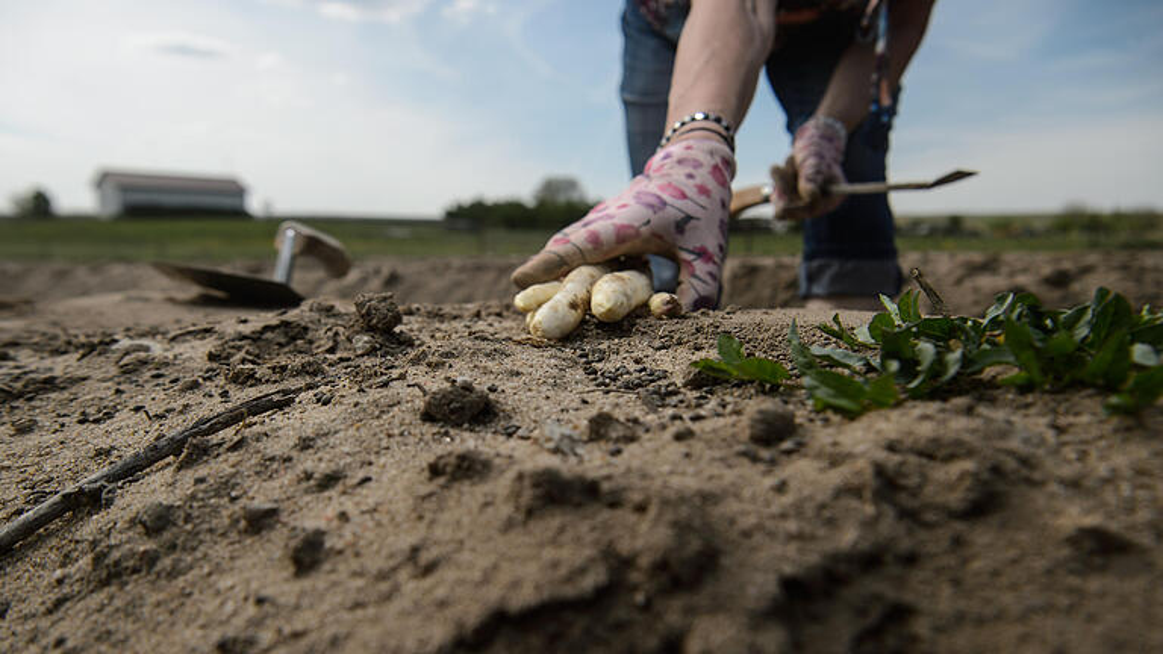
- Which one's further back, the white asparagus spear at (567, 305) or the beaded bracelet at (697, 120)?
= beaded bracelet
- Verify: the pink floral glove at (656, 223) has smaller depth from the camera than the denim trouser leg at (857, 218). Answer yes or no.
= yes
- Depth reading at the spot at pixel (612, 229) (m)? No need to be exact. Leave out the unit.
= 0.64
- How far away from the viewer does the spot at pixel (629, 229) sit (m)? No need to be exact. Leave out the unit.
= 0.64
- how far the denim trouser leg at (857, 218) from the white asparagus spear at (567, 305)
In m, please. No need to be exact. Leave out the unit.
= 0.61
